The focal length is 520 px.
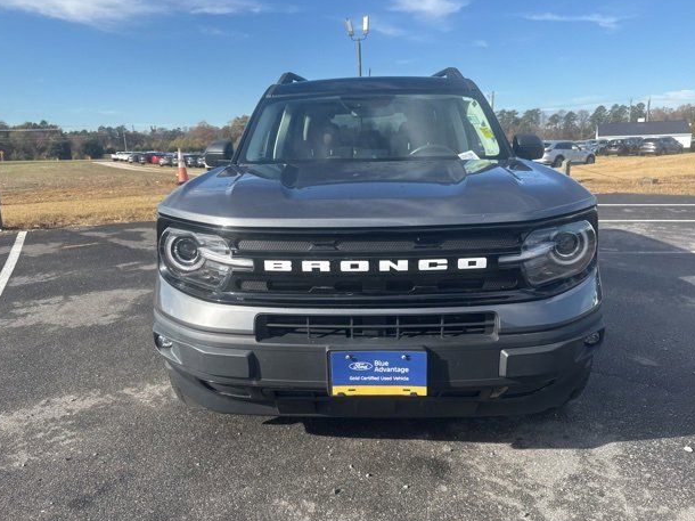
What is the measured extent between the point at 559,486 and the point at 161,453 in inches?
75.5

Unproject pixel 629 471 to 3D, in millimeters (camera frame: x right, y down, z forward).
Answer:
(1312, 981, 2395)

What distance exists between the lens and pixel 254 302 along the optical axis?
216 cm

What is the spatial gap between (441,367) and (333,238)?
0.69m

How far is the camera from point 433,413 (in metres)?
2.30

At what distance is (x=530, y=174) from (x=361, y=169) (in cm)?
88

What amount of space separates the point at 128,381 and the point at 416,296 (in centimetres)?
230

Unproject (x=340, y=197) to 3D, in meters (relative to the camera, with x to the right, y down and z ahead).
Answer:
(-0.03, -0.27, 2.23)

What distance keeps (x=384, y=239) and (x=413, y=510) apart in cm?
115

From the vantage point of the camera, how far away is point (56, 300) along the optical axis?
5.30 metres

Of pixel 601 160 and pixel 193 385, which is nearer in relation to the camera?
pixel 193 385

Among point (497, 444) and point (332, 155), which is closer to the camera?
point (497, 444)

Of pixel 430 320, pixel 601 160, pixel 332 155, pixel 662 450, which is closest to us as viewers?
pixel 430 320

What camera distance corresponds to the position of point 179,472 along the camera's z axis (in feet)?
8.08

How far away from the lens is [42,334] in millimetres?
4363

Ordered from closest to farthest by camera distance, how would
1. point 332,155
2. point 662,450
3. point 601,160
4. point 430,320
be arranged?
point 430,320
point 662,450
point 332,155
point 601,160

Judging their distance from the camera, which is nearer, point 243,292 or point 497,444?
point 243,292

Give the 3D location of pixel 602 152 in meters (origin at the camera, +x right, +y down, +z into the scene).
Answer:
(23.35, -9.93, 47.12)

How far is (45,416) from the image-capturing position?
9.98 feet

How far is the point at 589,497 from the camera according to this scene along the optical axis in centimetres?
223

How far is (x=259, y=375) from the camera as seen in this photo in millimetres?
2166

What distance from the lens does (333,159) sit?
10.6ft

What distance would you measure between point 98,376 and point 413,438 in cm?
222
